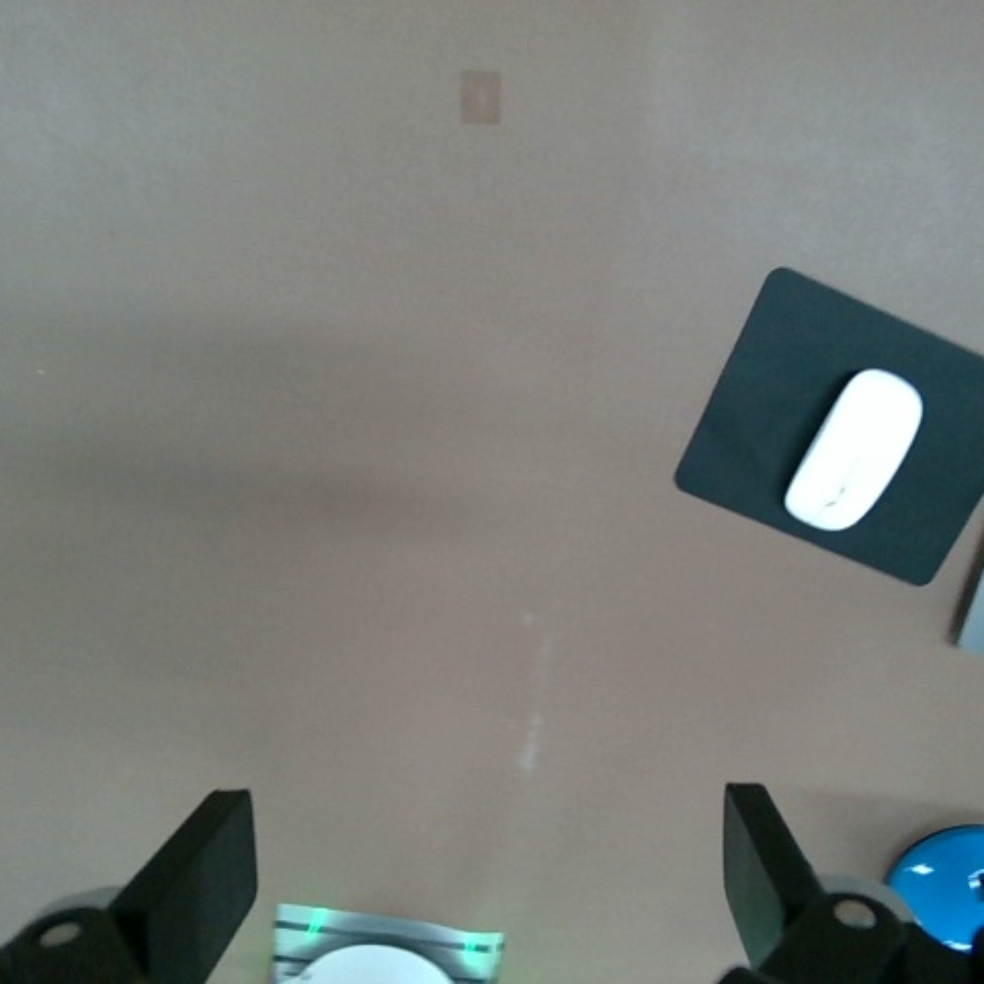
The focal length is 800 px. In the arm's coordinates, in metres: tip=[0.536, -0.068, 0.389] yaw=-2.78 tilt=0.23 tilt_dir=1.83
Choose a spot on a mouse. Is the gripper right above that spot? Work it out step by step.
Mouse: pixel (862, 441)
Where the gripper would land: (541, 408)
Error right in the picture ≈ 0.211 m
Error up in the picture ≈ -0.020 m
Picture right, in the arm's axes = (cos(yaw), sin(yaw)) = (cos(-2.78), sin(-2.78)) = (-0.935, -0.354)
Picture up, in the arm's axes = (-sin(yaw), cos(yaw)) = (0.354, -0.935)
Move = error right × picture right + error up × picture up = 0.211 × (-0.935, -0.354) + (-0.020) × (0.354, -0.935) = (-0.204, -0.056) m
Target = tip + move = (0.536, -0.068) + (-0.204, -0.056) = (0.332, -0.124) m
Distance to move = √((-0.204)² + (-0.056)²) = 0.212 m
Lined up (within 0.02 m)? 0.212 ≥ 0.02, so no
